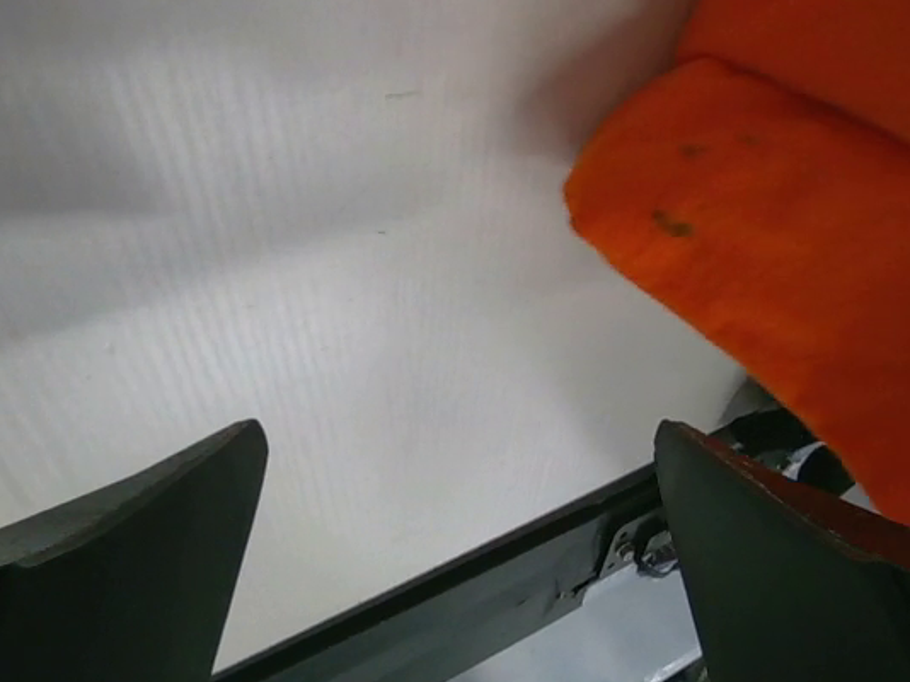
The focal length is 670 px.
Distance between end-effector fingertips and the cloth at (x=798, y=188)? Reply in plain English.
=> roughly 107 mm
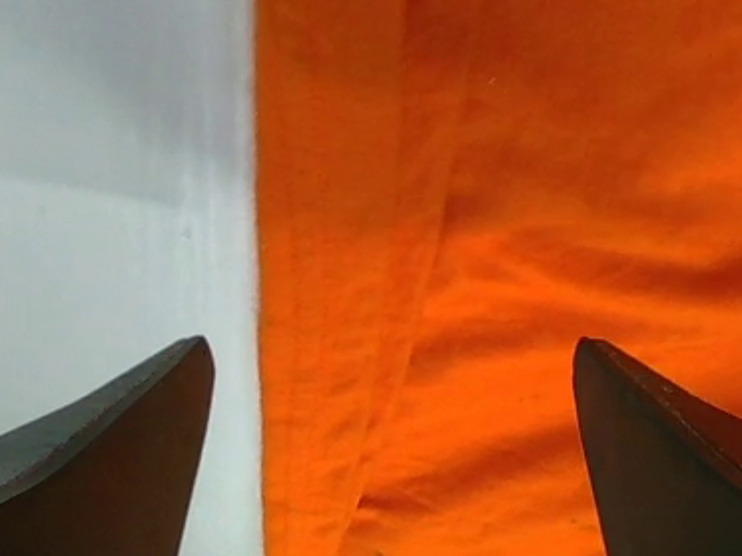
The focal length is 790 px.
Distance between end-effector fingertips and the orange cloth at (x=639, y=62)? Reply in plain English.
=> roughly 70 mm
